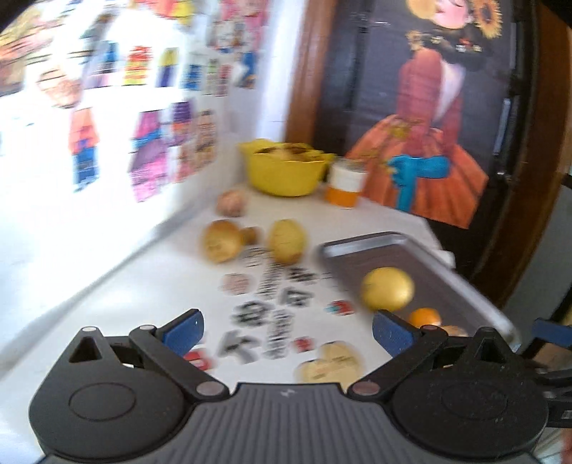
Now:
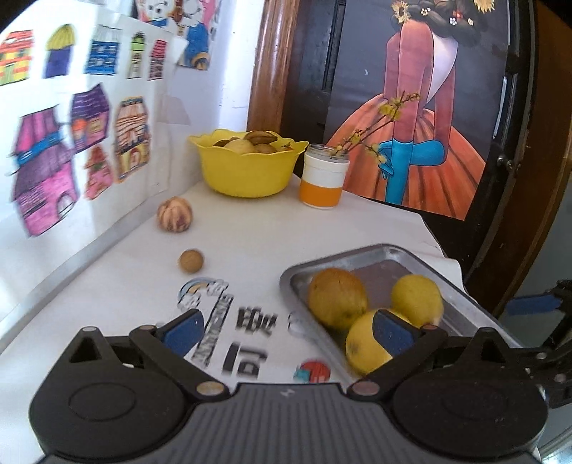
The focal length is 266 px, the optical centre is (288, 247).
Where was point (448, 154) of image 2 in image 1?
[453, 168]
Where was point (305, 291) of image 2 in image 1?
[330, 260]
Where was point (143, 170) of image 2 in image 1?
[209, 166]
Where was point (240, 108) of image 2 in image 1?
[278, 122]
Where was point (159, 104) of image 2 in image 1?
[223, 116]
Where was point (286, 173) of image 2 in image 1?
[314, 178]
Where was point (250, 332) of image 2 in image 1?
[296, 280]
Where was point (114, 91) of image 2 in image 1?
[197, 103]
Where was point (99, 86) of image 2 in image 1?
[188, 99]
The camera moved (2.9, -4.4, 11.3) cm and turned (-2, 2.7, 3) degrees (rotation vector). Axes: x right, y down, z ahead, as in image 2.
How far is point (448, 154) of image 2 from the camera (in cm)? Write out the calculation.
In image 1: (453, 168)
Lens distortion: too large to triangulate
Depth: about 71.2 cm
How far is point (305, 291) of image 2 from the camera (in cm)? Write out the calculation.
In image 1: (330, 260)
Lens distortion: small
Without the rotation = (330, 260) rotated by (2, -2.7, -3) degrees = (318, 249)
Shift in y = 249 - 291 = -42 px
Pixels from centre = 249 - 247 = 2 px
Depth = (focal length * move down - pixels from centre * move ahead) / shift = (266 * (-4.4) - 2 * 11.3) / (-42) = (-1170.4 - 22.6) / (-42) = -1193 / (-42) = 28.4 cm
